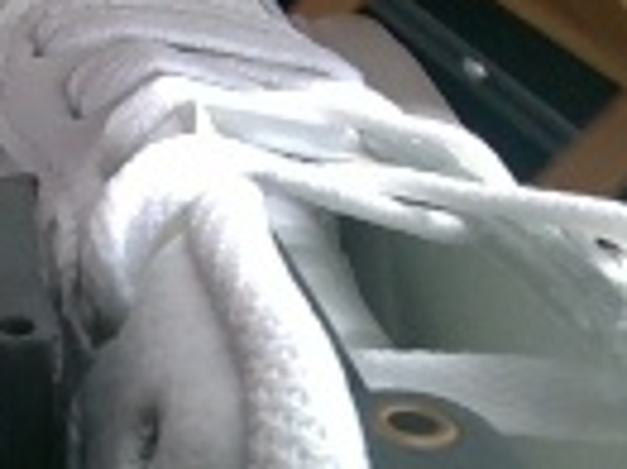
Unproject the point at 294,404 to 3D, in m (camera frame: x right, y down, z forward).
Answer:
(-0.002, 0.012, 0.073)

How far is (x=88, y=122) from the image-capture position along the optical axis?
0.115 m

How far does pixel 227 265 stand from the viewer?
0.279 ft

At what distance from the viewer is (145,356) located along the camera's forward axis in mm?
82

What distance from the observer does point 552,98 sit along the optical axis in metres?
1.312

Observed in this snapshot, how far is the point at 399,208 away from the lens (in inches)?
4.54

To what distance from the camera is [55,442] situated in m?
0.082

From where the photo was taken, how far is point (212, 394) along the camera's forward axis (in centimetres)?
7.7

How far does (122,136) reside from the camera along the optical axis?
107mm

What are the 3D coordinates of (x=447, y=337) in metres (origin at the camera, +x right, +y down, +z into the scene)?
(0.014, 0.011, 0.121)

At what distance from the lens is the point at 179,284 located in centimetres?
8.7

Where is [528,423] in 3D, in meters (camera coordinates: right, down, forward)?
(0.019, 0.018, 0.103)

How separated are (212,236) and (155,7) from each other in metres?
0.082
